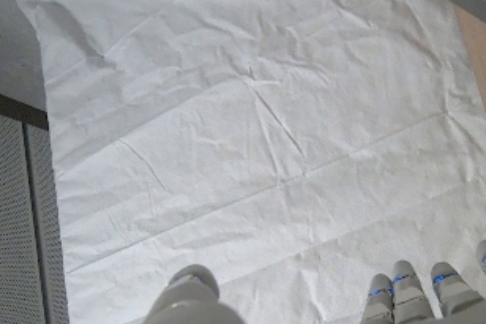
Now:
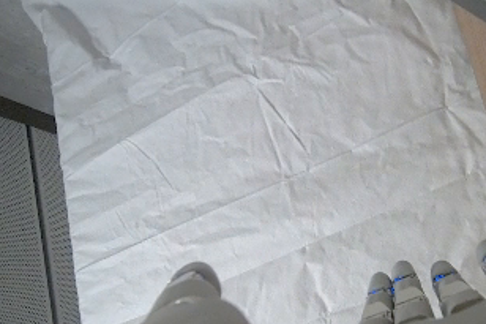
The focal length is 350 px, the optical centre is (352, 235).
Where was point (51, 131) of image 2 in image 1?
[45, 129]
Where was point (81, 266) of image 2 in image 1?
[70, 268]
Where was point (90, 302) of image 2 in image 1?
[79, 306]
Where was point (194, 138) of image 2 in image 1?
[189, 139]
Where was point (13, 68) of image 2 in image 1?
[9, 65]
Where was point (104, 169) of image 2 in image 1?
[97, 170]
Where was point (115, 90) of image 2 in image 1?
[109, 90]
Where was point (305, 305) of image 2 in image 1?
[299, 314]
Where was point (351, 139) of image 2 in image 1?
[348, 144]
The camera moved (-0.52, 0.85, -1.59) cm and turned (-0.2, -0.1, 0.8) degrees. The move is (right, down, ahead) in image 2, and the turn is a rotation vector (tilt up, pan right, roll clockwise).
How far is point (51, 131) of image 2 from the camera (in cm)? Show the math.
In image 1: (45, 129)
Lens distortion: small, but non-square pixels can throw off triangulation
Depth by eye ≈ 144.6 cm
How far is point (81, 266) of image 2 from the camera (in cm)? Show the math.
In image 1: (70, 268)
Lens distortion: small
Without the rotation = (70, 268) rotated by (0.2, 0.1, -0.8) degrees = (72, 271)
Parallax in x = 72 − 81 = -9 px, too small to triangulate
Depth by eye ≈ 70.6 cm
